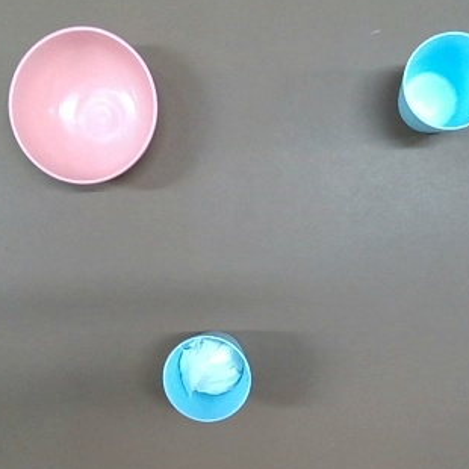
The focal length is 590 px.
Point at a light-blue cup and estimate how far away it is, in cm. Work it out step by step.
Pixel: (453, 74)
Endpoints: (449, 32), (449, 130)
Size in pixels = 130 - 32 = 98 px
Actual size ≈ 8.6 cm
Depth = focal length · actual size / size in pixels = 590 · 8.6 / 98 = 51.8 cm
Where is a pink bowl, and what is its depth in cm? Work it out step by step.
Pixel: (83, 105)
Endpoints: (83, 27), (83, 183)
Size in pixels = 183 - 27 = 156 px
Actual size ≈ 13.6 cm
Depth = focal length · actual size / size in pixels = 590 · 13.6 / 156 = 51.4 cm
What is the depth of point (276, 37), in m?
0.546
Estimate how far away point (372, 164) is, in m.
0.554
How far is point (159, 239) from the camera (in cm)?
57.6
